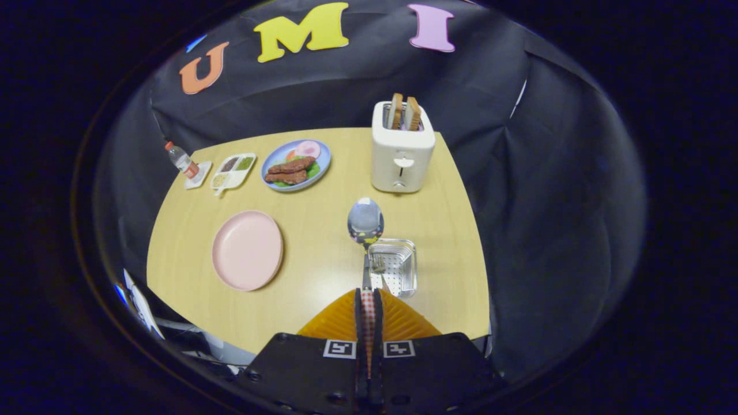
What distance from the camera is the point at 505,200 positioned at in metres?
0.716

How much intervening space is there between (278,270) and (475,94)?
93.7 centimetres

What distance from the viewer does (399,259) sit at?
0.368 metres

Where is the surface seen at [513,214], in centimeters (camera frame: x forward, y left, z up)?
(66.8, -63.1, -1.4)

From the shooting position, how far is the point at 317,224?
41.0 cm

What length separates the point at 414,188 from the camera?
43.8 cm

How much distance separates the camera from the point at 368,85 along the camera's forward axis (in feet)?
1.714

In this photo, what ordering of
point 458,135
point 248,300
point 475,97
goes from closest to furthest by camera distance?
point 248,300, point 475,97, point 458,135

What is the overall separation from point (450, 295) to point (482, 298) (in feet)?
0.282

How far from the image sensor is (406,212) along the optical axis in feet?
1.435

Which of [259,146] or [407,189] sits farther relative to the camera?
[259,146]

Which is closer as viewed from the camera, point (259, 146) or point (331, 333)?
point (331, 333)

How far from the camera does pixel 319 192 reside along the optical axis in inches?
18.06

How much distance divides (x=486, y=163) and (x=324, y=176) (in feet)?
2.690

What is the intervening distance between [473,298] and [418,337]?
13.75 inches

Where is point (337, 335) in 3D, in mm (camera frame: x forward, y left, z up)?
(74, 19, -73)

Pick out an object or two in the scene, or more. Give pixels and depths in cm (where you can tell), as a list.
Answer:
- wire cutlery holder [397, 267]
- divided condiment tray [233, 170]: 46.1 cm
- desk [323, 288]: 33.2 cm
- pink plate [247, 249]: 35.2 cm
- white toaster [402, 149]: 32.3 cm
- spoon [365, 222]: 18.1 cm

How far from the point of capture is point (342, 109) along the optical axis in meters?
0.615
